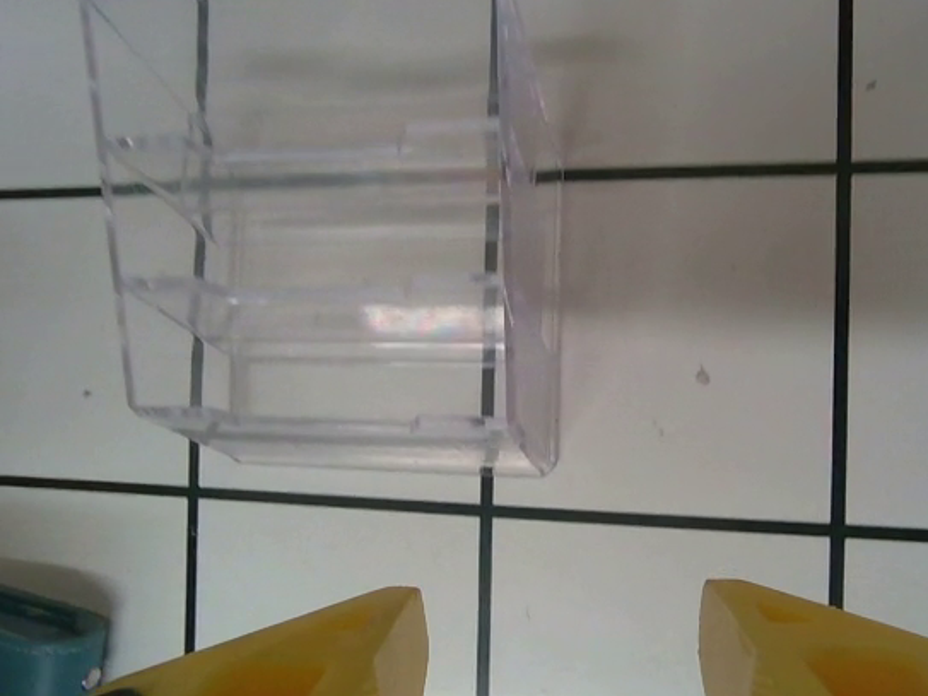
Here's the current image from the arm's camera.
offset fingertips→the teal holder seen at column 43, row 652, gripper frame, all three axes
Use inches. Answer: 6.2 inches left, 3.8 inches down, 3.0 inches forward
